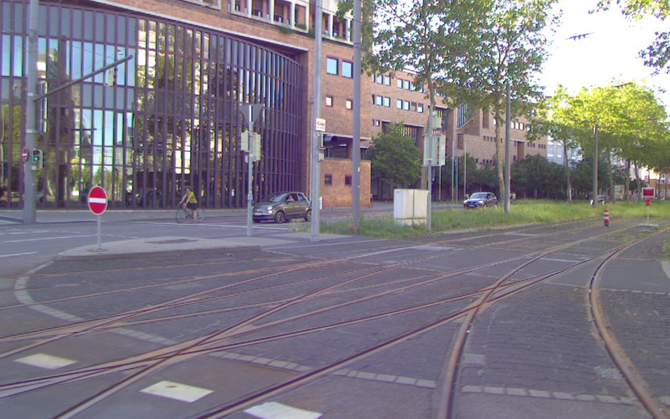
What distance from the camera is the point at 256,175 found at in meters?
40.8

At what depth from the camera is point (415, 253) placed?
11.7 metres

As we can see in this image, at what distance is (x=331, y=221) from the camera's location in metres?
19.1

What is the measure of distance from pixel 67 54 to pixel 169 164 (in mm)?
8388

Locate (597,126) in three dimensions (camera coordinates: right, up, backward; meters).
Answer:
(26.09, 7.93, -54.66)

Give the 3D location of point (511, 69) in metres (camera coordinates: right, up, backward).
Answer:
(11.56, 8.81, -35.91)

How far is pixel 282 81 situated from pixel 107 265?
119 feet

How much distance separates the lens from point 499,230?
58.1ft

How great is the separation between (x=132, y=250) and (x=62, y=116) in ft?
80.1

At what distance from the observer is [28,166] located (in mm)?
25546

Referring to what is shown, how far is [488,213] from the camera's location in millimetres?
26057

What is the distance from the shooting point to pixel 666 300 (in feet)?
22.4

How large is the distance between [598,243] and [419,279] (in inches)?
307

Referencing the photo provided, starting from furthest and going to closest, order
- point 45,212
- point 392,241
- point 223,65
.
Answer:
point 223,65 → point 45,212 → point 392,241

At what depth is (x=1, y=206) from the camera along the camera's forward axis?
31.4 m

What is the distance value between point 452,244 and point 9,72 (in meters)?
29.2

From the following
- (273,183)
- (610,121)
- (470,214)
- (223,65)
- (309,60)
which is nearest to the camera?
(309,60)

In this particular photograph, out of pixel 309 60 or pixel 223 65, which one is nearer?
pixel 309 60

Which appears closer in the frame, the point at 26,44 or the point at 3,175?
the point at 26,44

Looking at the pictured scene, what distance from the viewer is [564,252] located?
11995 mm

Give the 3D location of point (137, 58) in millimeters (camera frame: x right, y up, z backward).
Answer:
(-12171, 8910, -33930)

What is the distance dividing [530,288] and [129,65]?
3167 centimetres

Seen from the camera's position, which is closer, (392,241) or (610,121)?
(392,241)
